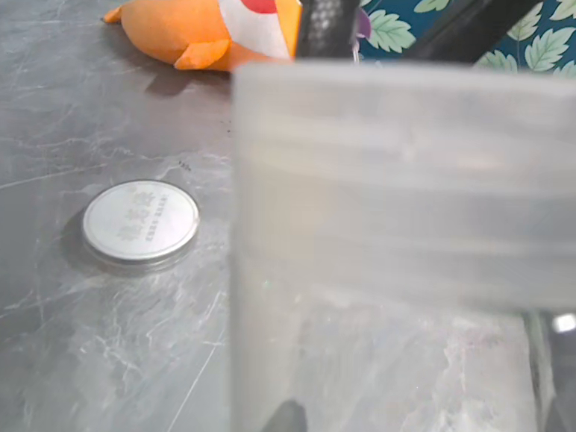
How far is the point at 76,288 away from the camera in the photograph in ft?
1.103

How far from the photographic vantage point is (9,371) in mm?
300

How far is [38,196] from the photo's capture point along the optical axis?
0.381 metres

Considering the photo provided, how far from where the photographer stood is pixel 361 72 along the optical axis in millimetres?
43

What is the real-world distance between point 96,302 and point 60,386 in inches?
1.84

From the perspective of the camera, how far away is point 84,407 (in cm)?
29.0

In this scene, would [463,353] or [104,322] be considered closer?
[463,353]

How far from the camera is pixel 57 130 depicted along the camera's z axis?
42.8 centimetres

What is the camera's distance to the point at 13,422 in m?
0.283

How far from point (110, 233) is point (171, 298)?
0.058m

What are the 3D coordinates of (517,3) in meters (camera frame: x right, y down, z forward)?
(0.054, -0.047, 0.106)

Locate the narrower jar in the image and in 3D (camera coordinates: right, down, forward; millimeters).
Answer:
(460,423), at (21, 24, 62)

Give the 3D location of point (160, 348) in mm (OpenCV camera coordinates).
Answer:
(-62, 64, 314)

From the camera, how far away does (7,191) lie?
38.2 centimetres

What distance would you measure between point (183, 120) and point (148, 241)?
0.138m

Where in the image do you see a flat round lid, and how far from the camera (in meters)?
(142, 220), 0.367 meters

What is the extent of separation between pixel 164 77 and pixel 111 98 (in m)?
0.054
